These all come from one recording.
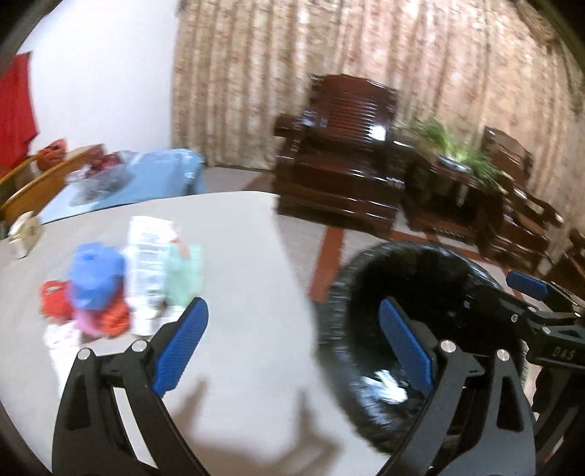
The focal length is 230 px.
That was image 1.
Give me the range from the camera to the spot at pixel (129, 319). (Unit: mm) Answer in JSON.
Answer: {"value_mm": 198}
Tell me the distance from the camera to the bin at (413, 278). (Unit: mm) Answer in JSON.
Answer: {"value_mm": 349}
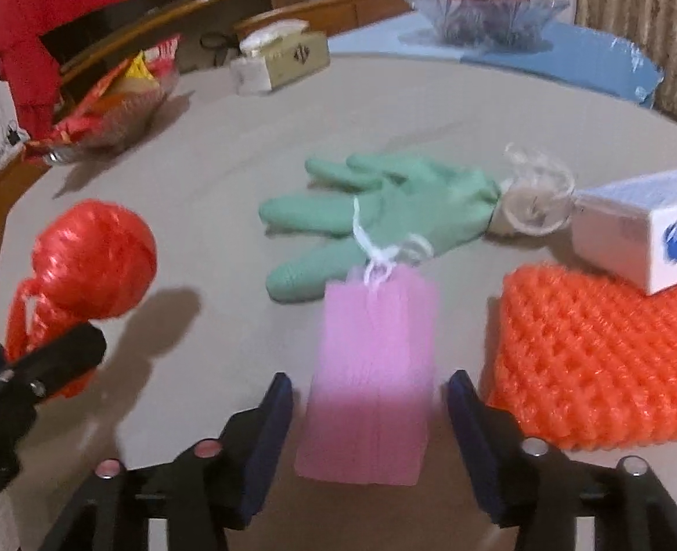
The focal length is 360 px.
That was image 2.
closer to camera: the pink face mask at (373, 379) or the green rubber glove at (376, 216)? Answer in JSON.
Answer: {"value": "pink face mask"}
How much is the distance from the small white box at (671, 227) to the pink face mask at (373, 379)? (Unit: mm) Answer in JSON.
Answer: {"value_mm": 121}
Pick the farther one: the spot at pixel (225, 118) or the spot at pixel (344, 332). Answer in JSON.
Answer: {"value": "spot at pixel (225, 118)"}
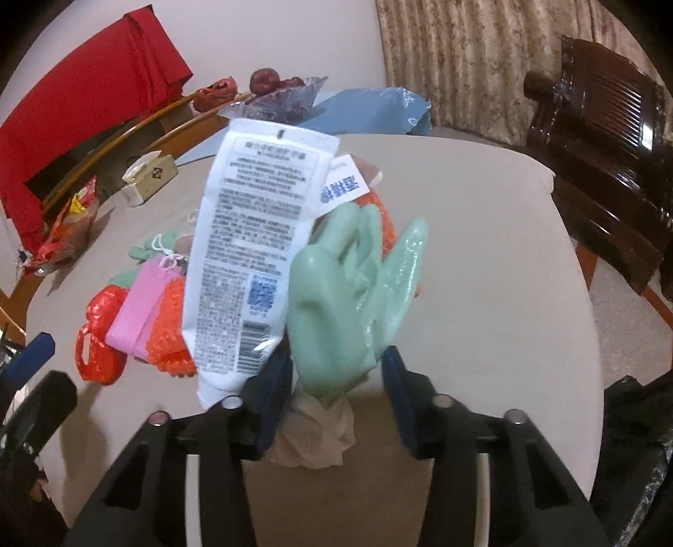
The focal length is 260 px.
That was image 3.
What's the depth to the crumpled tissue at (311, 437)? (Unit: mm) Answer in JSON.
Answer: {"value_mm": 88}
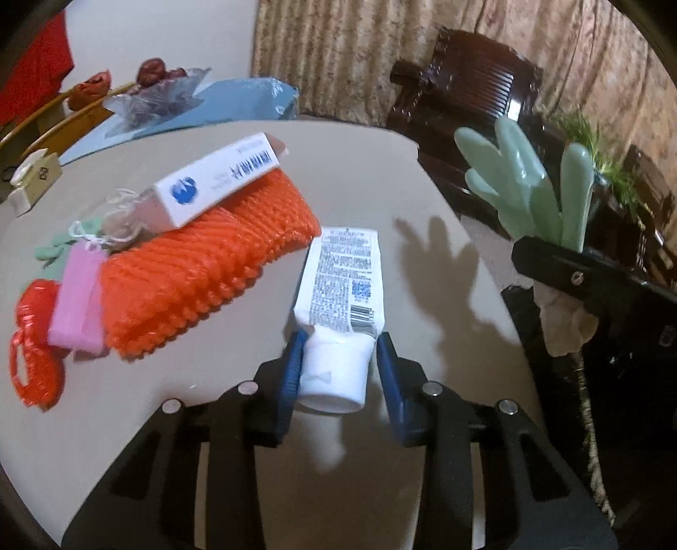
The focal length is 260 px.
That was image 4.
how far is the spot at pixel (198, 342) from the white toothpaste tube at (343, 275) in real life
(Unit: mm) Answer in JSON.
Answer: {"value_mm": 92}
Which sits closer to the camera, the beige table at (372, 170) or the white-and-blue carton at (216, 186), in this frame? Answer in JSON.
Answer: {"value": "white-and-blue carton"}
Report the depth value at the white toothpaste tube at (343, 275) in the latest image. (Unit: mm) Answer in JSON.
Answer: {"value_mm": 149}
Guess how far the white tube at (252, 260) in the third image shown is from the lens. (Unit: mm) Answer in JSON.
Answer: {"value_mm": 92}
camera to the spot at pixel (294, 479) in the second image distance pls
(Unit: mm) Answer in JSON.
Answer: {"value_mm": 114}
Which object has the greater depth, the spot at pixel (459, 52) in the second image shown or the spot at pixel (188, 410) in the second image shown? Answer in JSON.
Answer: {"value": "spot at pixel (459, 52) in the second image shown"}
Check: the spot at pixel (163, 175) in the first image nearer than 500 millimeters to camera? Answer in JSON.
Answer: {"value": false}
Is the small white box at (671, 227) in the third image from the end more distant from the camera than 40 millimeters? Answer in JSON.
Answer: {"value": true}
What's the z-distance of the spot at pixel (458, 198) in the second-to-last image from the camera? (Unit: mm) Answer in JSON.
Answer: {"value_mm": 200}
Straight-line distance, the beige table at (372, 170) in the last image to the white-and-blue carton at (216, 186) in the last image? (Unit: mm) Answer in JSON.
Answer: {"value_mm": 184}
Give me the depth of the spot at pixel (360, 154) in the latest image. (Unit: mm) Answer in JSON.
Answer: {"value_mm": 295}
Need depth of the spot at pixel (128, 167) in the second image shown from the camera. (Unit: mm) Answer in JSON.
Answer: {"value_mm": 378}
